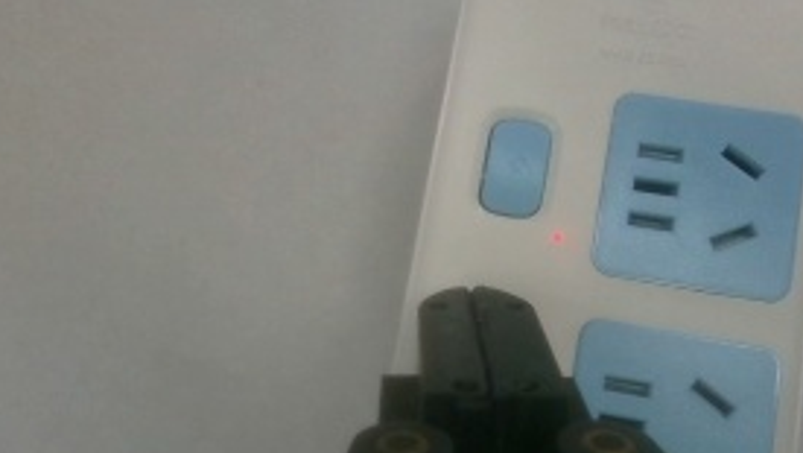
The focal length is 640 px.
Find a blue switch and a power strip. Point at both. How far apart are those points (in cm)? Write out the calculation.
Blue switch: at (521, 141), depth ≈ 11.6 cm
Power strip: at (626, 197), depth ≈ 11.3 cm
Difference across the image ≈ 2.1 cm
Depth difference = 11.6 - 11.3 = 0.3 cm
Total distance = √(difference across the image² + depth difference²) = √(2.1² + 0.3²) = 2.1 cm
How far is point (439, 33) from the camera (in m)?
0.149
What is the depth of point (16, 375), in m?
0.145
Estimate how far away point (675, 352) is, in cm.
10.8
